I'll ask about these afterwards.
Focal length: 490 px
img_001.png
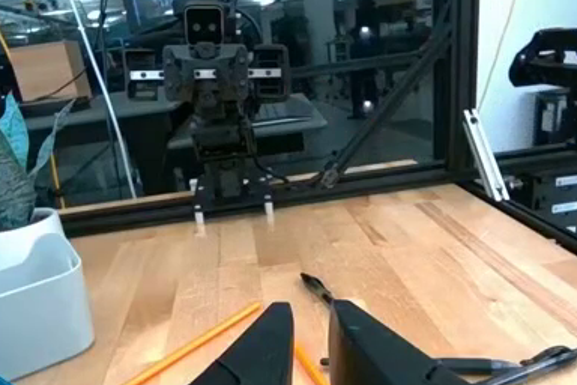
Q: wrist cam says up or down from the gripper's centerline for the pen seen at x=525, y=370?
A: down
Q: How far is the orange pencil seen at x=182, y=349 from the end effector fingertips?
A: 334 millimetres
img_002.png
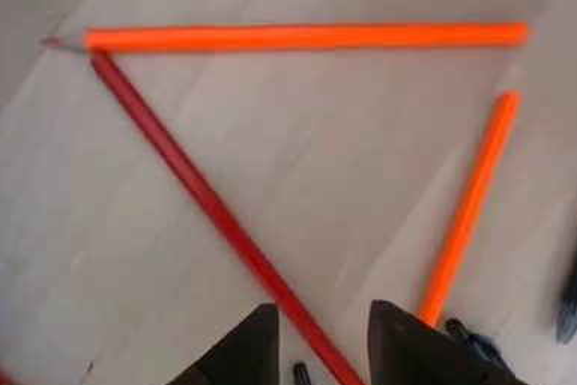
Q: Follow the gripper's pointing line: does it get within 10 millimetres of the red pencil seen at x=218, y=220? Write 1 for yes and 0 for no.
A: 0
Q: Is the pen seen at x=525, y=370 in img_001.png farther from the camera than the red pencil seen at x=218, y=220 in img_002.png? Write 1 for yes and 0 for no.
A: 1
